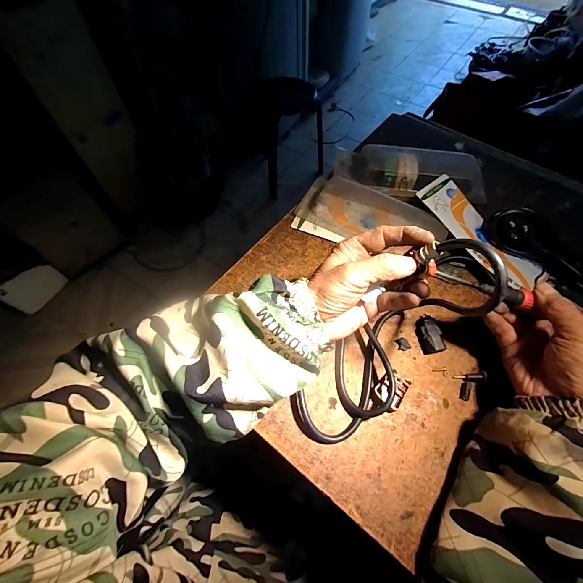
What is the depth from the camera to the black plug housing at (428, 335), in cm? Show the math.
Opposite edges: (422, 316), (435, 353)
Physical size across the view ≈ 4.8 cm
Size in pixels = sqrt((435 - 422)^2 + (353 - 316)^2) = 39 px
Focal length ≈ 290 px
Depth = focal length * physical size / size in pixels = 290 * 4.8 / 39 = 35.7 cm
